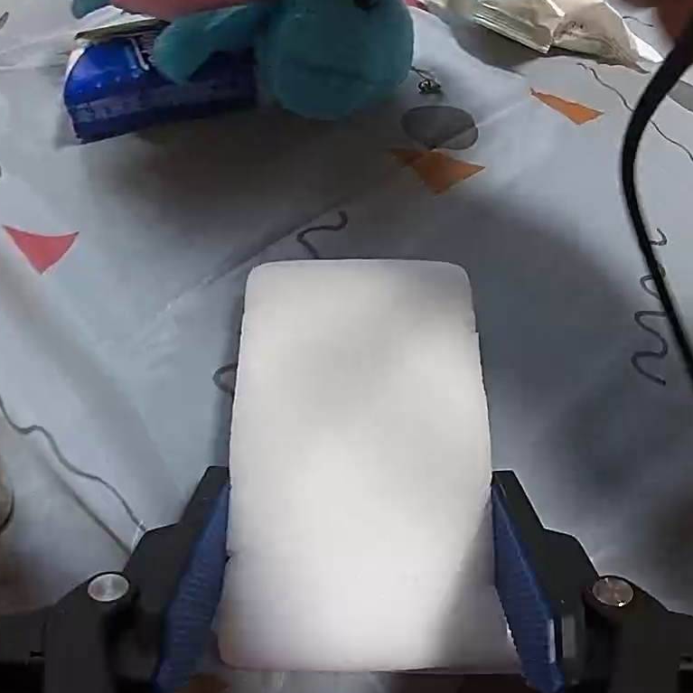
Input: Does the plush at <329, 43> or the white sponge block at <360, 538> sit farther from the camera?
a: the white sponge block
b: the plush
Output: b
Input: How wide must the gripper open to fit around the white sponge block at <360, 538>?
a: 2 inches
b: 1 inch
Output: a
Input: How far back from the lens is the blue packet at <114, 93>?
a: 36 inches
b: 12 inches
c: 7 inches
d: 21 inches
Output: c
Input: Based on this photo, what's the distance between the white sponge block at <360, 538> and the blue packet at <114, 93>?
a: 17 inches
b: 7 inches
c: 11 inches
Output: b
